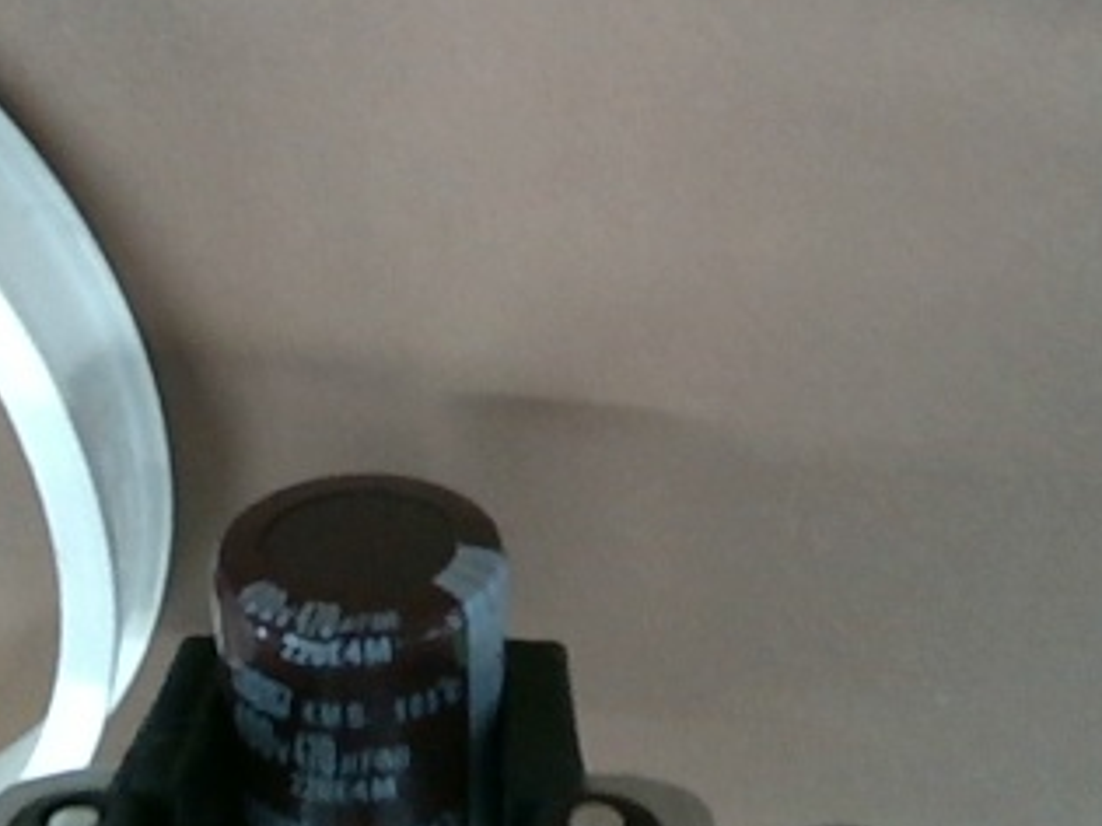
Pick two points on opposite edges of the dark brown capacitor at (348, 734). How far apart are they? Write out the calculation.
Real size: about 2.5 cm
Edges: (239, 734), (495, 734)
Size in the image = 495 - 239 = 256 px
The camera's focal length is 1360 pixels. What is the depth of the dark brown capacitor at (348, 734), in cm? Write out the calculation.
Distance from the camera = focal length * real size / size in the image = 1360 * 2.5 / 256 = 13.3 cm
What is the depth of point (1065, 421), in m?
0.166
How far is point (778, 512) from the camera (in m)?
0.177
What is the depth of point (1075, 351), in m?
0.162
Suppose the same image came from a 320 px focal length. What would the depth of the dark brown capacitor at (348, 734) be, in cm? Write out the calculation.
Distance from the camera = focal length * real size / size in the image = 320 * 2.5 / 256 = 3.1 cm
